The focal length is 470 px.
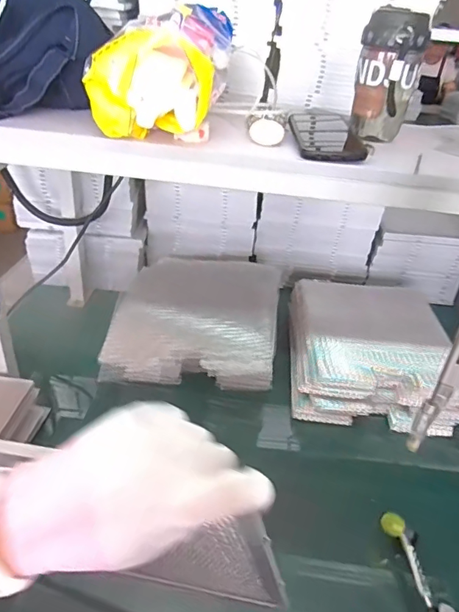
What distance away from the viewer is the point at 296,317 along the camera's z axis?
1009 mm

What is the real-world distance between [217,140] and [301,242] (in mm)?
580

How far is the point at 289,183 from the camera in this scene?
0.599 m

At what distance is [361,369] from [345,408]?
0.243 feet

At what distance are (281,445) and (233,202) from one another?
0.544m

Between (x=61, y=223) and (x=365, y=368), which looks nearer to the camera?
(x=365, y=368)

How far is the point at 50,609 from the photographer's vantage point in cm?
63.8

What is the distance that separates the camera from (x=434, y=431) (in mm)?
836

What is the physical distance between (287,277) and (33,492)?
964 millimetres

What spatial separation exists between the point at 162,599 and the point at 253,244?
753 millimetres

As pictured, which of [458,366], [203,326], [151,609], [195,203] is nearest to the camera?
[458,366]

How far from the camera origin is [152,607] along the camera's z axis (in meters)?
0.665

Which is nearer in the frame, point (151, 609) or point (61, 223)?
point (151, 609)

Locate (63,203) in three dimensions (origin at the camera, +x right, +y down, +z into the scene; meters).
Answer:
(-0.346, -0.212, 0.971)

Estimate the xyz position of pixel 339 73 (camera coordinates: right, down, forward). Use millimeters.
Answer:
(217, -458, 921)

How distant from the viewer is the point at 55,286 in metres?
1.072

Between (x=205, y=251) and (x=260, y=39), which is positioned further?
(x=205, y=251)

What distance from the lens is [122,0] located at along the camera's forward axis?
0.815 m

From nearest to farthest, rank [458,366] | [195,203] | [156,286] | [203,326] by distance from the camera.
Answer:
[458,366] → [203,326] → [156,286] → [195,203]

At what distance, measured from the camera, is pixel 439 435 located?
0.828 m

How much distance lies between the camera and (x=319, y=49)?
0.902 meters

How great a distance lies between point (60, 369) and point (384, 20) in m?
0.909

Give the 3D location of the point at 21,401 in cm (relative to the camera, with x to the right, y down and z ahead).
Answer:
(-33.1, 15.1, 74.0)
